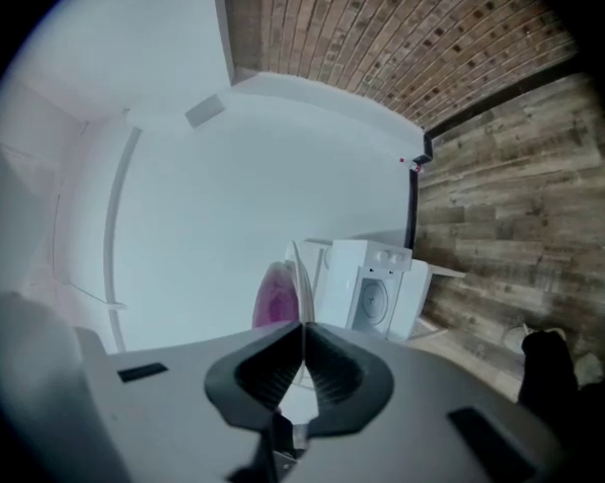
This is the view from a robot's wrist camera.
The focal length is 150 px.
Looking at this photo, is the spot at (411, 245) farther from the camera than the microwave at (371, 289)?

yes

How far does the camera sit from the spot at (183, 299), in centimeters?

72.0 cm from the camera.

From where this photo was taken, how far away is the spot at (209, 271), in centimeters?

Roughly 74.9 cm from the viewpoint.

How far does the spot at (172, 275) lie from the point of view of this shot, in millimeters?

I'd estimate 708 mm.

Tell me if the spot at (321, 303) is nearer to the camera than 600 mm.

no

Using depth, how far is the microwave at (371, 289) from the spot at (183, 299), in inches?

I'd say 40.5 in.

